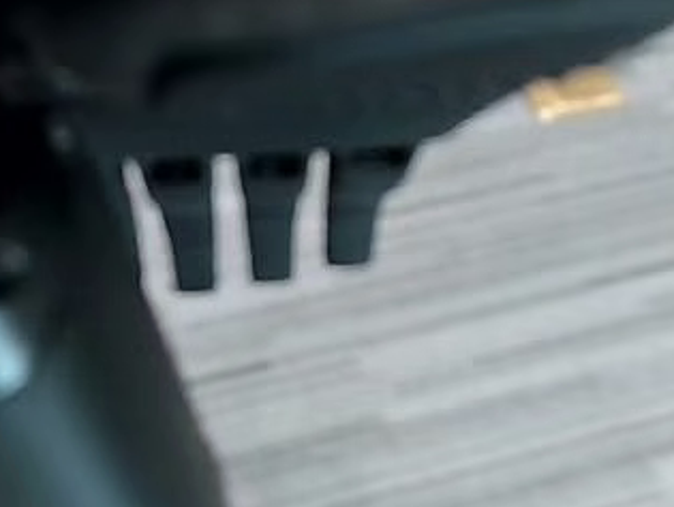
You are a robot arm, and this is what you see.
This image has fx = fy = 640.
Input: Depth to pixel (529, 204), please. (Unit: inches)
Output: The depth is 30.2 in.
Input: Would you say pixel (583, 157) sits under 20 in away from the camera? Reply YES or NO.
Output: NO
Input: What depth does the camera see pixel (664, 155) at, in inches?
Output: Roughly 32.0 in from the viewpoint.
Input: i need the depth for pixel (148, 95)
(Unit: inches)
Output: Looks like 2.2 in.
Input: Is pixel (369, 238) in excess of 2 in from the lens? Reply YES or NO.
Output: YES
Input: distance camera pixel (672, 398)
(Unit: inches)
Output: The camera is 27.0 in from pixel (672, 398).
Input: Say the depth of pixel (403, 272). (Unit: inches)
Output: The depth is 28.1 in.
